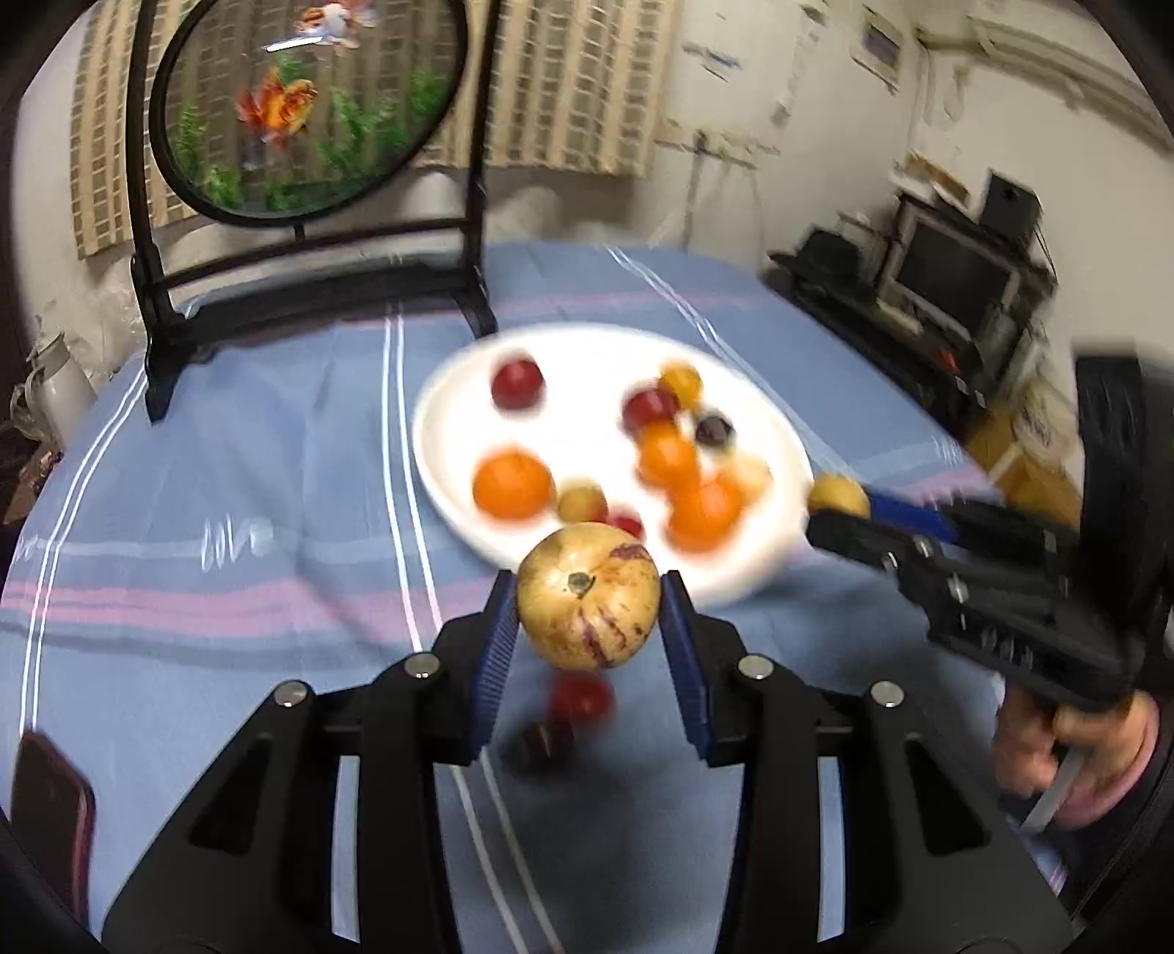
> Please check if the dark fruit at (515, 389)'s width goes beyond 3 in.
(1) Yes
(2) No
2
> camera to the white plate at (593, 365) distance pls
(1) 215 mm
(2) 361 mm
2
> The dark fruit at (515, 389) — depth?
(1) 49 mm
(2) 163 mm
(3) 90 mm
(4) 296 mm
4
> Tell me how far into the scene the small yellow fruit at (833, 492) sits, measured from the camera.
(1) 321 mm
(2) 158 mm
2
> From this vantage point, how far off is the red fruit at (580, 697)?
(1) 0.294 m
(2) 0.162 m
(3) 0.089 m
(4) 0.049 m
2
